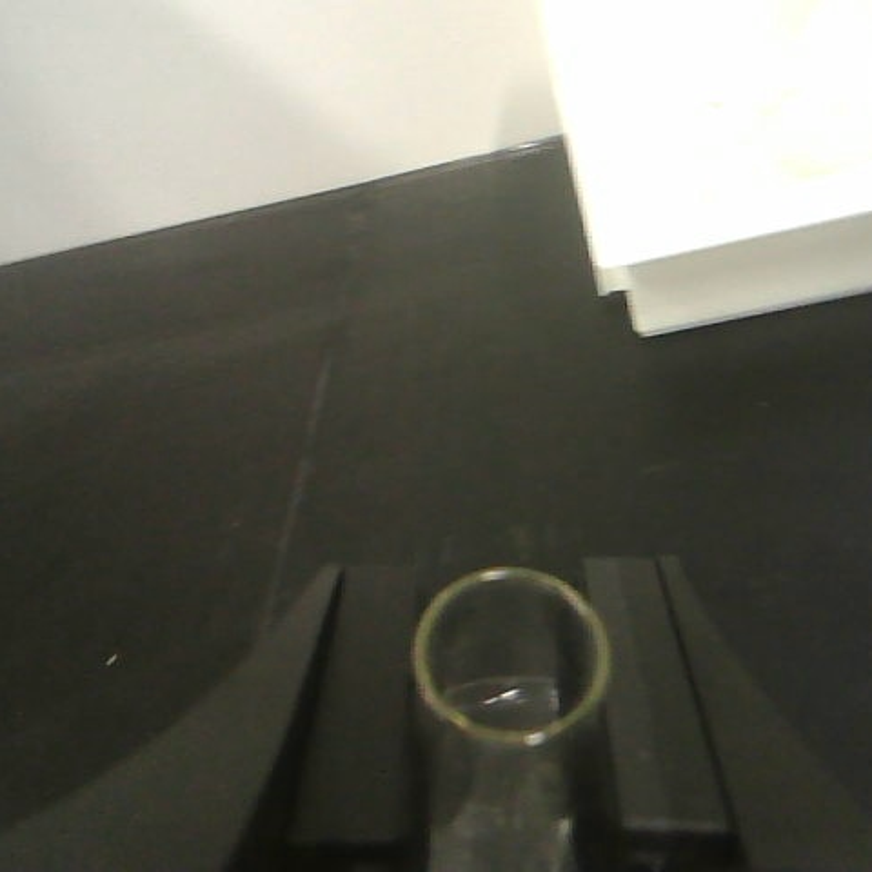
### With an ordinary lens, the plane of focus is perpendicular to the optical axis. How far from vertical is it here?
around 37 degrees

